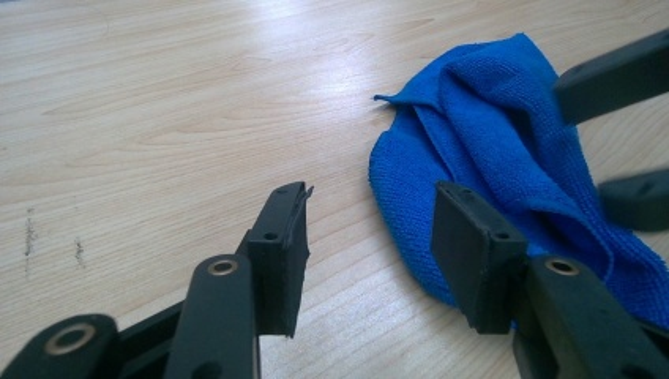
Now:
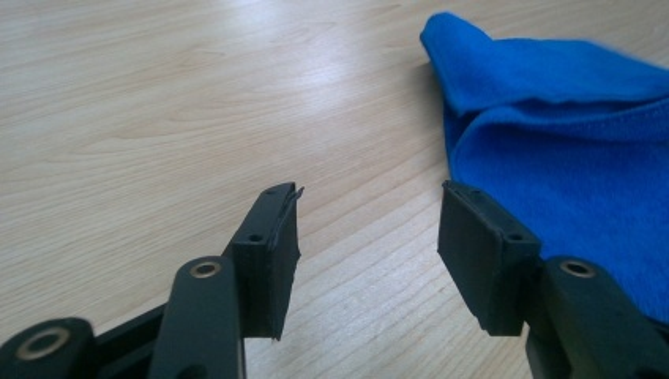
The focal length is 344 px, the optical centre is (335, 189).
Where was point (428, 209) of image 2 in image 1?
hidden
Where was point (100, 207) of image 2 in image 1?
[166, 192]
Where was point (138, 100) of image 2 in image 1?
[195, 99]
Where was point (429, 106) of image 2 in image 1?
hidden
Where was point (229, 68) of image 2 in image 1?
[276, 73]
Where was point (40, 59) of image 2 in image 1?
[109, 60]
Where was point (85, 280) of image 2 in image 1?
[157, 253]
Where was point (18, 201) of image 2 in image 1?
[97, 183]
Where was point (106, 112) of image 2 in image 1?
[168, 109]
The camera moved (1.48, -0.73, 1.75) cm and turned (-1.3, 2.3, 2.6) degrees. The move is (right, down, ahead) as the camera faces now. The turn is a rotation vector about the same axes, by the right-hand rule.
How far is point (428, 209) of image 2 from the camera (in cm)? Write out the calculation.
Match in image 1: hidden, so can't triangulate
Depth ≈ 17.8 cm
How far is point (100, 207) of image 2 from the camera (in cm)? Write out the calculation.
Match in image 1: (166, 192)
Lens distortion: small
Without the rotation = (166, 192) rotated by (1.3, -2.3, -2.6) degrees = (149, 192)
Shift in x = 149 - 100 = 49 px
Pixels from centre = 149 - 335 = -186 px
Depth = (focal length · move right - pixels from centre · move ahead) / shift = (344 · 1.48 - (-186) · 1.75) / 49 = (509.12 - (-325.5)) / 49 = 834.62 / 49 = 17.0 cm
